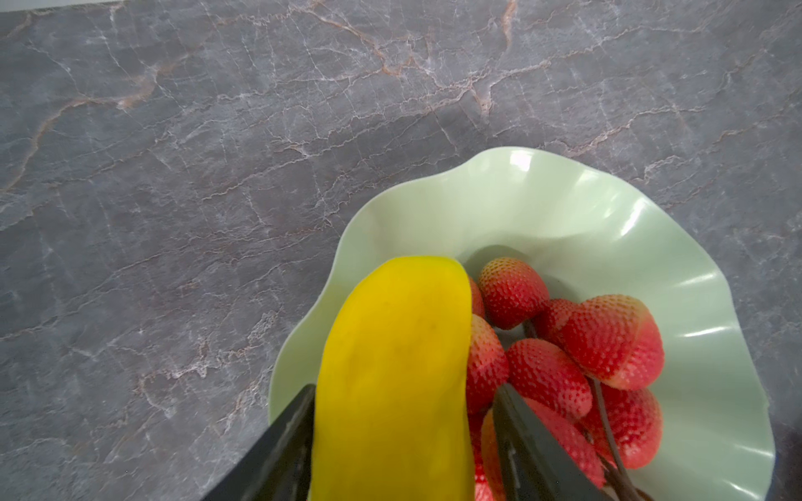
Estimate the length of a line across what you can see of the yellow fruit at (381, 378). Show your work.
Physical span ≈ 4.8 cm
Opposite edges: (318, 378), (466, 378)
Span in pixels = 466 - 318 = 148 px
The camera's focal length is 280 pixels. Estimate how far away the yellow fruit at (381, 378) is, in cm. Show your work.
Distance from the camera = focal length · physical span / span in pixels = 280 · 4.8 / 148 = 9.1 cm
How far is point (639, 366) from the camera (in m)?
0.111
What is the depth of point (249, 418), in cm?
16.1
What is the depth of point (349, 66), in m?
0.201
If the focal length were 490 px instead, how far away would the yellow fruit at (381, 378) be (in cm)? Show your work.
Distance from the camera = focal length · physical span / span in pixels = 490 · 4.8 / 148 = 15.9 cm
